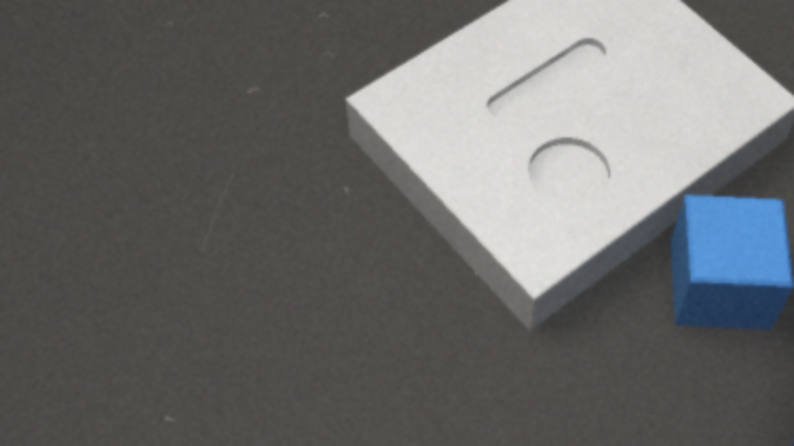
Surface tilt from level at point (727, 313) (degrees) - 90 degrees
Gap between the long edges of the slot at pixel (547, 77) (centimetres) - 1.2 cm
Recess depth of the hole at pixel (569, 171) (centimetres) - 0.4 cm
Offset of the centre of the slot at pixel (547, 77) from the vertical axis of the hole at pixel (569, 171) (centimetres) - 4.0 cm
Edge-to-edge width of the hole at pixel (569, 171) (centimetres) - 2.7 cm
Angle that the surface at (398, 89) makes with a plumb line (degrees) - 90 degrees
